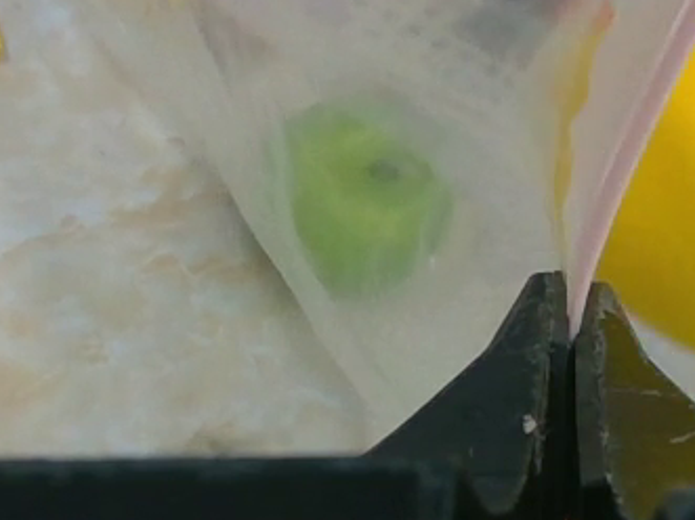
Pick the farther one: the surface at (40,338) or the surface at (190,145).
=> the surface at (190,145)
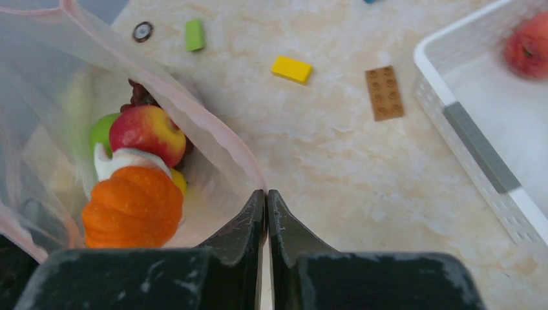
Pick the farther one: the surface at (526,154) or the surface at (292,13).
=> the surface at (292,13)
